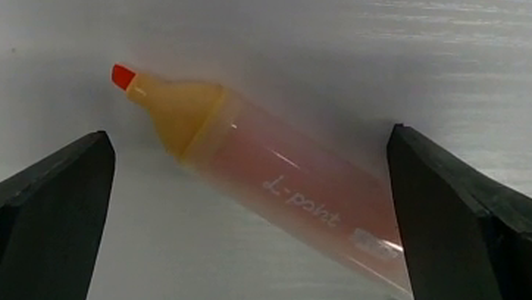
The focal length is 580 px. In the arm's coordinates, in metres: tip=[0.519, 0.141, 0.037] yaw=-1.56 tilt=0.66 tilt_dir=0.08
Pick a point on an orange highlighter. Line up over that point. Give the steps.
Orange highlighter: at (315, 194)
Where the gripper would land: (249, 141)
Error right in the image ≈ 0.017 m
Error up in the image ≈ -0.014 m
Image right, in the arm's axes = (cos(yaw), sin(yaw)) = (cos(-1.56), sin(-1.56)) = (0.011, -1.000)
Image up, in the arm's axes = (-sin(yaw), cos(yaw)) = (1.000, 0.011)
Move = error right × image right + error up × image up = 0.017 × (0.011, -1.000) + (-0.014) × (1.000, 0.011) = (-0.014, -0.017) m
Target = tip + move = (0.519, 0.141) + (-0.014, -0.017) = (0.505, 0.124) m
Distance to move = √((-0.014)² + (-0.017)²) = 0.022 m
Lined up before the move (within 0.02 m)? 0.022 ≥ 0.02, so no
